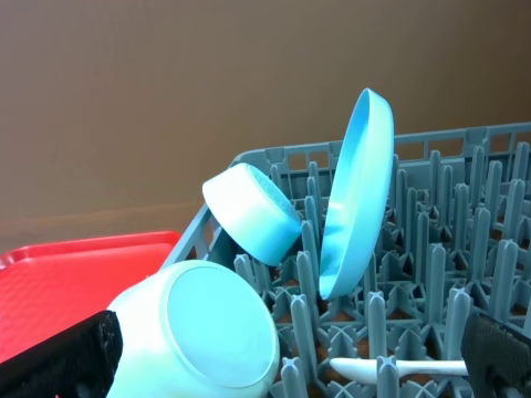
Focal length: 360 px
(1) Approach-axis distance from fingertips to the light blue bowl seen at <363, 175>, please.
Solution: ~0.146 m
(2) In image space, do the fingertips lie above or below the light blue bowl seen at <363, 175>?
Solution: Below
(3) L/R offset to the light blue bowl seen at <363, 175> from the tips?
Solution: Right by 0.045 m
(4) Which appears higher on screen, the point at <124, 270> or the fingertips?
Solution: The point at <124, 270>
